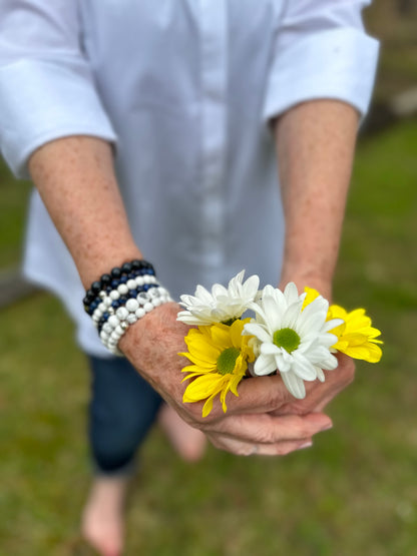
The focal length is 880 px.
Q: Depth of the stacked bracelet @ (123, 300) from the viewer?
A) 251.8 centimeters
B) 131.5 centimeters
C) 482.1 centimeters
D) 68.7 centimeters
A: D) 68.7 centimeters
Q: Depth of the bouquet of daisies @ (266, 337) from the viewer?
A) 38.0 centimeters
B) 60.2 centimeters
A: B) 60.2 centimeters
